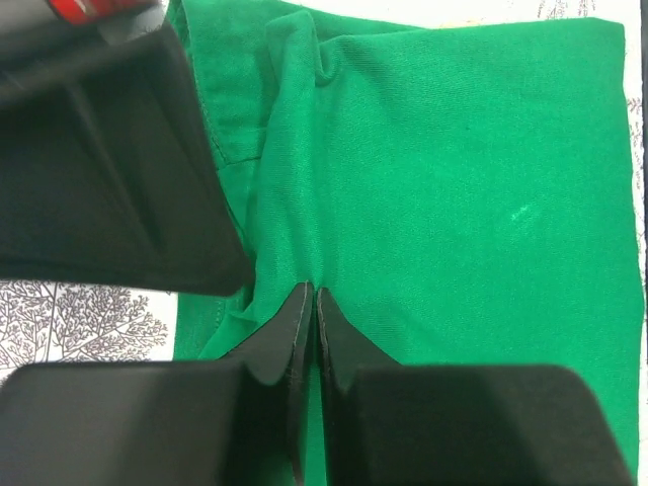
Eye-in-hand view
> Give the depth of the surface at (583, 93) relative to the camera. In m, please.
0.166m
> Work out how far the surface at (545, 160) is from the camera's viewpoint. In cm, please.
16.6cm
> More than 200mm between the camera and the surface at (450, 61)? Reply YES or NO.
NO
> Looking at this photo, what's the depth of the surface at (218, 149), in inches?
6.7in
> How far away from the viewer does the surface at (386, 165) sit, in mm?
165mm
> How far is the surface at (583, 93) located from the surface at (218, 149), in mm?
157mm
